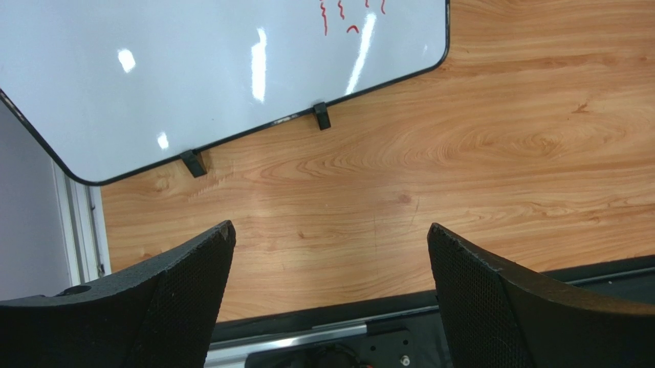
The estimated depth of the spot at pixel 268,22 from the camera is 30.3 centimeters.
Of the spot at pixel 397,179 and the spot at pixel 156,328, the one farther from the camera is the spot at pixel 397,179.
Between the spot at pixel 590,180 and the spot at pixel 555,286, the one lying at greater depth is the spot at pixel 590,180.
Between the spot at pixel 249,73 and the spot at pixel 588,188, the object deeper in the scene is the spot at pixel 588,188.
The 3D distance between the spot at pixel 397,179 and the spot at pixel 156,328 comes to 34.9 centimeters.
